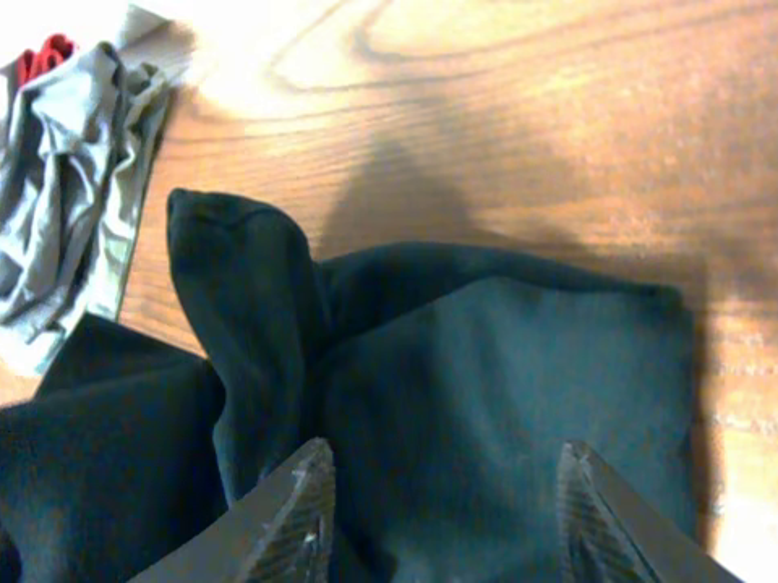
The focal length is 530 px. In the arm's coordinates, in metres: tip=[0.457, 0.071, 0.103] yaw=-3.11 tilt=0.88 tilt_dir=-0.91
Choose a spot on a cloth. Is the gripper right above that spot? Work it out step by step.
Cloth: at (42, 272)
Spot straight below the gripper: (620, 456)
Offset right in the picture ~ -0.422 m
Offset up in the picture ~ 0.121 m
Picture right, in the arm's axes = (cos(yaw), sin(yaw)) = (cos(-3.11), sin(-3.11)) = (-1.000, -0.032)
Picture up, in the arm's axes = (-sin(yaw), cos(yaw)) = (0.032, -1.000)
Move = offset right * picture right + offset up * picture up = -0.422 * (-1.000, -0.032) + 0.121 * (0.032, -1.000) = (0.426, -0.107) m
Target = tip + move = (0.457, 0.071) + (0.426, -0.107) = (0.883, -0.036) m
Length of the move = sqrt(0.426**2 + (-0.107)**2) = 0.439 m
Lined up (within 0.02 m)? 0.439 >= 0.02, so no
